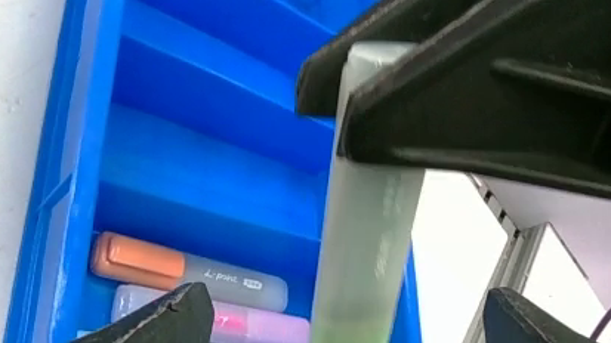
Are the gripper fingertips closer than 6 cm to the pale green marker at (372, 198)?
yes
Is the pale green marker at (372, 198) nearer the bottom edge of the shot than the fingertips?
No.
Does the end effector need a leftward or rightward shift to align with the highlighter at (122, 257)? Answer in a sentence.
That's left.
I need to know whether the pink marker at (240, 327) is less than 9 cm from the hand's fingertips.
no
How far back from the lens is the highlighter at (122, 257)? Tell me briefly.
29.1 cm.
